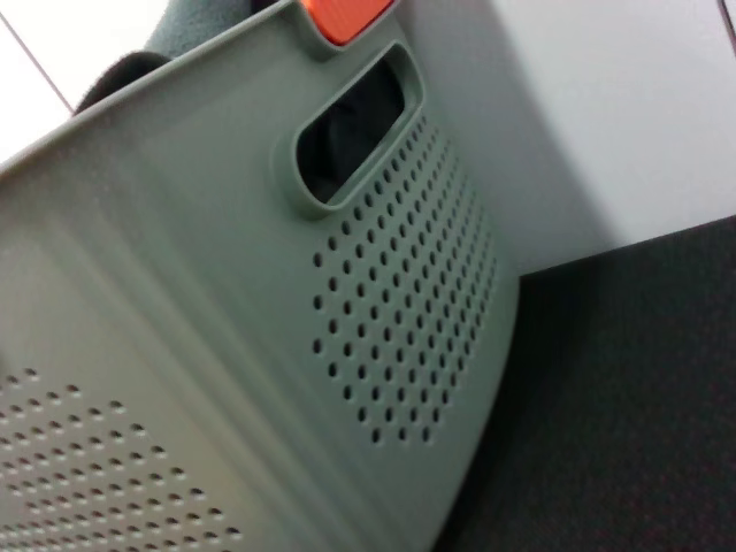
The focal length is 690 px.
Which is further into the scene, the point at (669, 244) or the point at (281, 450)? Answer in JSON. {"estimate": "point at (669, 244)"}
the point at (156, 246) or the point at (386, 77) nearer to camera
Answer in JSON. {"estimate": "point at (156, 246)"}
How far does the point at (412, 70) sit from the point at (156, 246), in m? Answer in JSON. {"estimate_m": 0.155}
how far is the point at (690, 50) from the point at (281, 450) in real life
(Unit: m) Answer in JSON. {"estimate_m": 0.248}
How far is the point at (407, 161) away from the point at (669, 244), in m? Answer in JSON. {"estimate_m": 0.160}
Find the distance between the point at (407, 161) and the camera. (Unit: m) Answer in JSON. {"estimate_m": 0.281}
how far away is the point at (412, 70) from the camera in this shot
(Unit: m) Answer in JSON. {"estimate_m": 0.296}
